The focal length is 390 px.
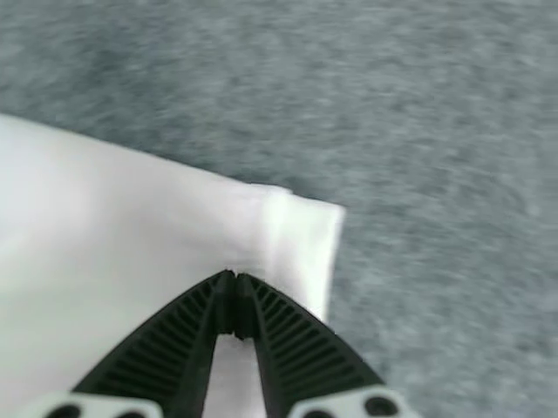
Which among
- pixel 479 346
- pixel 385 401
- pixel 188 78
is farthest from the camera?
pixel 188 78

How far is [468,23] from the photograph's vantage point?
16.1 centimetres

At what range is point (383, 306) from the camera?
13.9cm

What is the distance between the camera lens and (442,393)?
13.2cm

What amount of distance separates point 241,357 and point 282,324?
0.114 ft

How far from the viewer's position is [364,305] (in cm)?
13.9

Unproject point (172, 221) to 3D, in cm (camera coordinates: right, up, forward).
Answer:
(-3.8, -0.6, 14.6)

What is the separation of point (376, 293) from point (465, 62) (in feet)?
0.320

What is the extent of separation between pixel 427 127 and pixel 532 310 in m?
0.074

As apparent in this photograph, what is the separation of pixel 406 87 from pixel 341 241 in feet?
0.219

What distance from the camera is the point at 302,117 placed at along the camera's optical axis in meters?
0.156

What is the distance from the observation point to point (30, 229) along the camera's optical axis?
0.147 m

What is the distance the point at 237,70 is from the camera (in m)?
0.163

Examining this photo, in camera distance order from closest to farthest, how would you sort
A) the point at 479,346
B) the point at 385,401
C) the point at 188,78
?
the point at 385,401 < the point at 479,346 < the point at 188,78

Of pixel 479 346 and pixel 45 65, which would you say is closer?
pixel 479 346

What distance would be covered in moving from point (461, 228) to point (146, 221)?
0.114 meters

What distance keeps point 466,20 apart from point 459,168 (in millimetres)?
64

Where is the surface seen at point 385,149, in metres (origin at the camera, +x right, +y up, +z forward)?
(0.042, 0.021, 0.151)

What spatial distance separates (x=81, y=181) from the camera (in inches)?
5.89

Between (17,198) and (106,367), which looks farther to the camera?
(17,198)

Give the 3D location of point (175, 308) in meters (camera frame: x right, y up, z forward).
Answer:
(-0.026, -0.027, 0.105)

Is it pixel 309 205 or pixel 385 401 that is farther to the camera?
pixel 309 205

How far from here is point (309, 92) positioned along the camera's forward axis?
158mm
